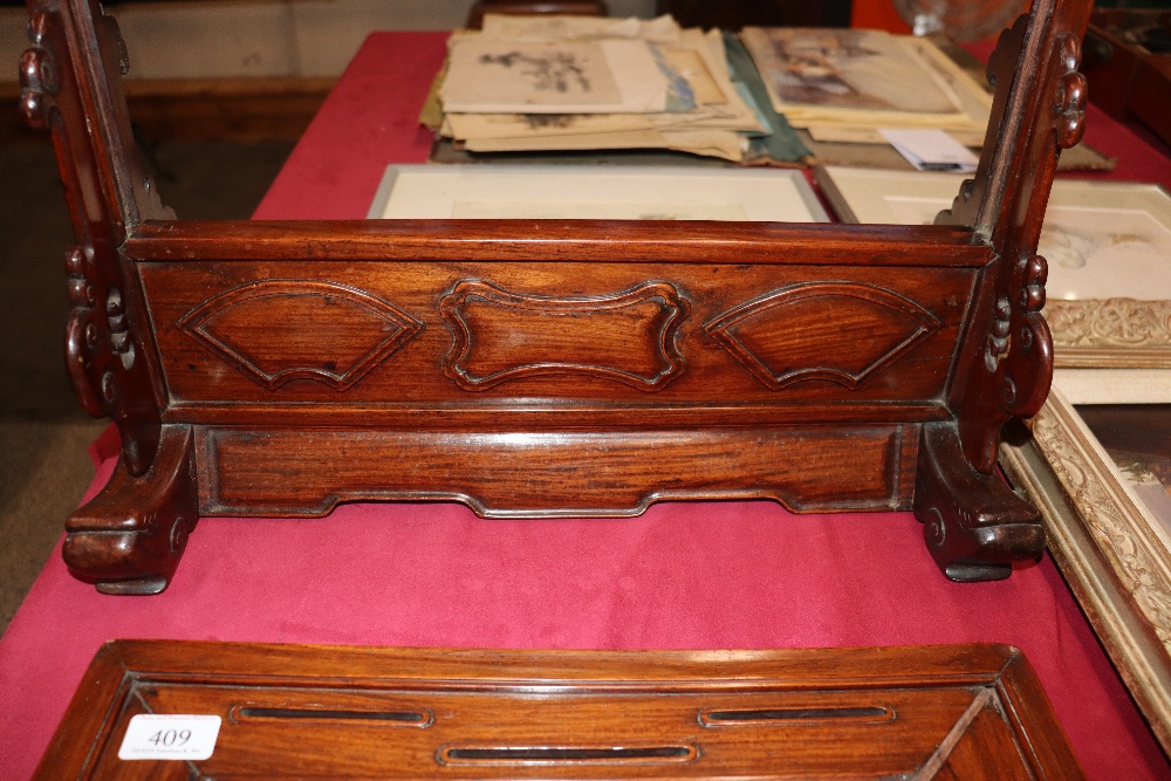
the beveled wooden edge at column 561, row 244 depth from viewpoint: 27 inches
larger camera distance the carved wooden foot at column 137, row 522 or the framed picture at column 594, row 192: the framed picture
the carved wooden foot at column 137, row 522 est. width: 2 inches
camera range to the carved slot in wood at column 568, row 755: 25 inches
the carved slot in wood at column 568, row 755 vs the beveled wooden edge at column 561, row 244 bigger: the beveled wooden edge
